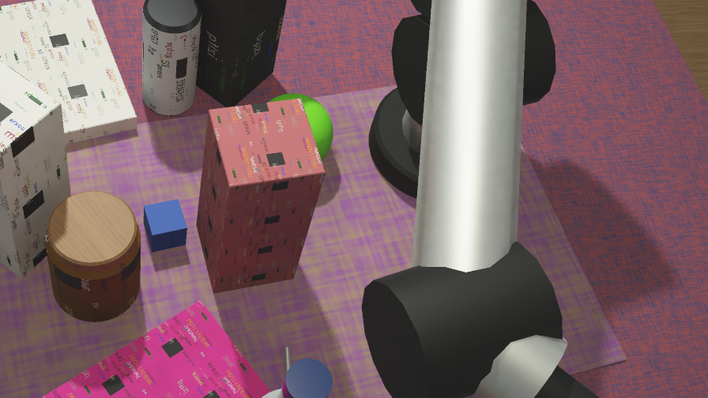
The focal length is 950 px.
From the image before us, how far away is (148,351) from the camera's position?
2.666 feet

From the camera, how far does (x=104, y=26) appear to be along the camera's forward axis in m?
1.014

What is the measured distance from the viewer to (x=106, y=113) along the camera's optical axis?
36.60 inches

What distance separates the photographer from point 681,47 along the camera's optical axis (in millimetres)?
2128

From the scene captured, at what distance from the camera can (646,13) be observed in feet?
3.898

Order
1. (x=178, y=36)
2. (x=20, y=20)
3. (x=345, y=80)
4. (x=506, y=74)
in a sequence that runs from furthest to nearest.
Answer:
(x=345, y=80), (x=20, y=20), (x=178, y=36), (x=506, y=74)

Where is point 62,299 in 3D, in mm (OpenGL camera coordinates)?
(-248, -86, -810)

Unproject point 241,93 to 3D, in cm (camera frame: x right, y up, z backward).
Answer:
(-11.6, 10.9, -98.2)

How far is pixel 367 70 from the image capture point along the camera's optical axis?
1.052 meters

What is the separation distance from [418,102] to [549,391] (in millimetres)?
308

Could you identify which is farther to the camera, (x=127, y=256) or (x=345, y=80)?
(x=345, y=80)

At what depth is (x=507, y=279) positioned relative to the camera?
691 mm

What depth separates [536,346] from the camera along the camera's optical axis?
68.4 centimetres

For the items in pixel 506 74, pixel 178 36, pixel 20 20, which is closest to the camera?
pixel 506 74

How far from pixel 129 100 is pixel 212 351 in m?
0.277

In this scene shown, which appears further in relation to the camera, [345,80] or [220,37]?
[345,80]

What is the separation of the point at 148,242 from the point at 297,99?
0.722ft

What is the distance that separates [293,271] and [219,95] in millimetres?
215

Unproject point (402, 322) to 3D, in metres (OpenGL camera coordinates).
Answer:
(0.034, -0.087, -0.673)

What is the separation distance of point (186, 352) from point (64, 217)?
0.156 m

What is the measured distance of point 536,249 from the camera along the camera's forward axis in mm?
966

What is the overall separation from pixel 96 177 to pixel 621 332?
0.532 metres

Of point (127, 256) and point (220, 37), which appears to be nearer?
point (127, 256)
